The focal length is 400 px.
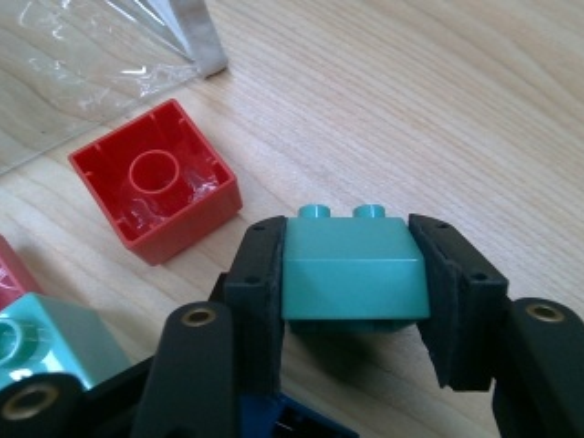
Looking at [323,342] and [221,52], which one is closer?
[323,342]

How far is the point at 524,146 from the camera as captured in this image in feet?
0.43

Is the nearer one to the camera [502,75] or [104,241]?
[104,241]

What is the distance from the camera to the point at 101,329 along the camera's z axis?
107 millimetres

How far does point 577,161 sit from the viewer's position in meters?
0.13

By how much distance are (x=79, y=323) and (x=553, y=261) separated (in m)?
0.13

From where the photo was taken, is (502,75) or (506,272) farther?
(502,75)

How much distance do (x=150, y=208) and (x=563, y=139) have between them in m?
0.14

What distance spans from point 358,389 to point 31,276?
0.10 metres

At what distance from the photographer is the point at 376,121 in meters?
0.14

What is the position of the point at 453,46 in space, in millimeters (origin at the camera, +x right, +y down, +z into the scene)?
(62, -66, 147)

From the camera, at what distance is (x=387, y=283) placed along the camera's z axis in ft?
0.26

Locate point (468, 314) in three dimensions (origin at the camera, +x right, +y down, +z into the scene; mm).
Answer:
(29, 16, 64)

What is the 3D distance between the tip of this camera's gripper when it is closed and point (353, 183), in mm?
24

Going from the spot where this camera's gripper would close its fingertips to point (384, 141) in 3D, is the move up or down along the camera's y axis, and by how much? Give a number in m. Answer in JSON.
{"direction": "up", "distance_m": 0.033}

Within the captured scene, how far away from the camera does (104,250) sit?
0.390 feet

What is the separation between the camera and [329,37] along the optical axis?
5.83 inches

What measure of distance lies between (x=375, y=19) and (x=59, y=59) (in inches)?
4.56

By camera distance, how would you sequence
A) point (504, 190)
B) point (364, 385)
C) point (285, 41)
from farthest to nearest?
point (285, 41), point (504, 190), point (364, 385)

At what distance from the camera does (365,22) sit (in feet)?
0.49

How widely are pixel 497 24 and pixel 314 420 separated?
0.16 meters

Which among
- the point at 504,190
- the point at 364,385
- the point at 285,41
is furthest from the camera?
the point at 285,41

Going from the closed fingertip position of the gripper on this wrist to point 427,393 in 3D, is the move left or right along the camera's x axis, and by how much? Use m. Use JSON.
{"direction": "right", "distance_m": 0.022}

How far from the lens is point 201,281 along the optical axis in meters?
0.12

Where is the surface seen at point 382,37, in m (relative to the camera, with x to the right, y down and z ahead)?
(0.034, -0.069, 0.148)

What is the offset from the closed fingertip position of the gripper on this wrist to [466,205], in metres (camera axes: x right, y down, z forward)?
(0.041, -0.011, 0.013)

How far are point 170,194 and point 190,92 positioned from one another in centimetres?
5.1
